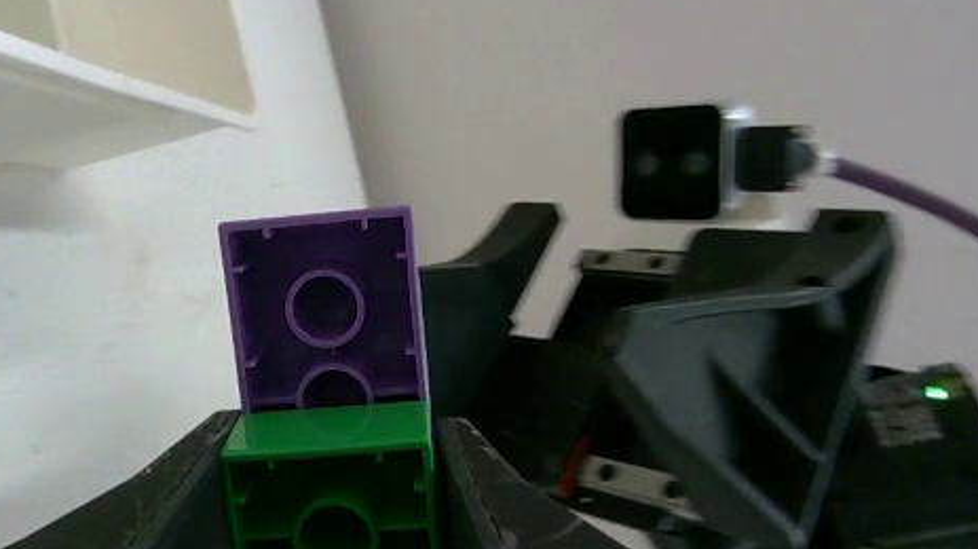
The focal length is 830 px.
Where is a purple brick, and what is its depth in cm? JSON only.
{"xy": [322, 286], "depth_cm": 14.2}
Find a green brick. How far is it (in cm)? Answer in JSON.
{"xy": [330, 488], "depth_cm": 12.6}
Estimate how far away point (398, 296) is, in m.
0.14
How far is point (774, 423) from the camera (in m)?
0.20
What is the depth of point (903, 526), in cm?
26.9
